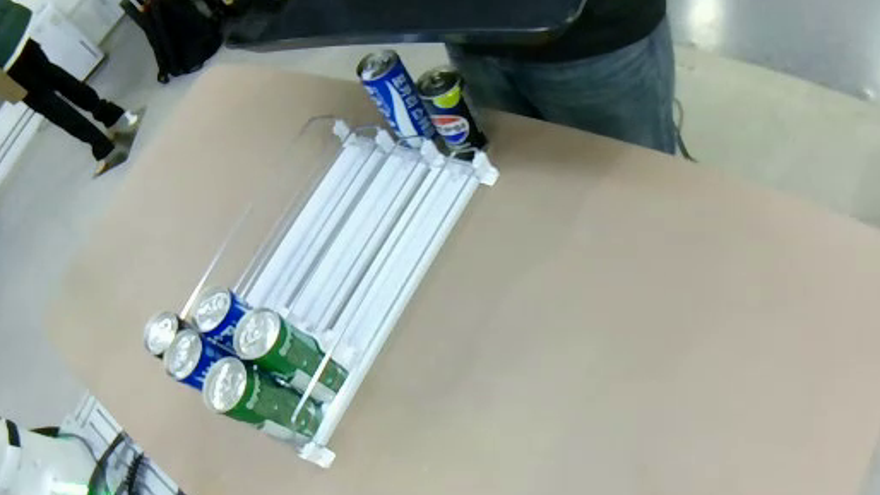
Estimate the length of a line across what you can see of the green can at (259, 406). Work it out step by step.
Actual span ≈ 4.5 cm
Edges: (251, 423), (273, 380)
Apparent span = √((273 − 251)² + (423 − 380)²) = 48 px
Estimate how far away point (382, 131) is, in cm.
74.3
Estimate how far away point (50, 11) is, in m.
2.88
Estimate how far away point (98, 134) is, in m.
2.52
